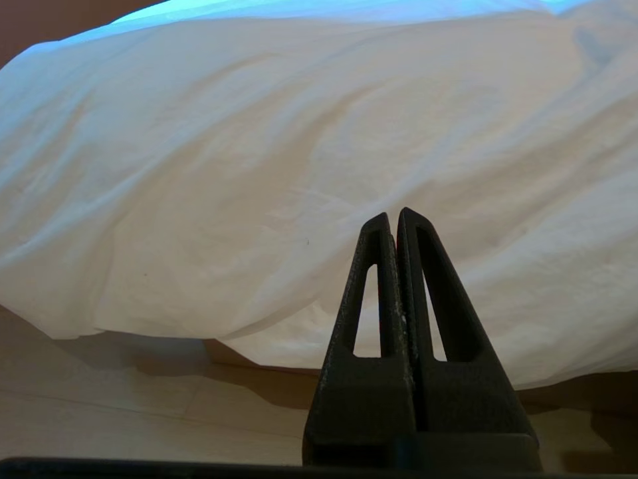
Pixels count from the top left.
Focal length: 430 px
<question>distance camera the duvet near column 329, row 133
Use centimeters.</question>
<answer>47.0 cm</answer>
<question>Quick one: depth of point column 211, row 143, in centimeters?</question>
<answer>49.4 cm</answer>
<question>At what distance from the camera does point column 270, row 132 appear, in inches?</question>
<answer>19.0 in</answer>
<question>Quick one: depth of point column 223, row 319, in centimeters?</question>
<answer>54.3 cm</answer>
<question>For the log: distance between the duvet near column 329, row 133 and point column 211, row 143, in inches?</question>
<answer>5.3 in</answer>
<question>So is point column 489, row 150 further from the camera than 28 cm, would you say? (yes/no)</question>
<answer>Yes</answer>
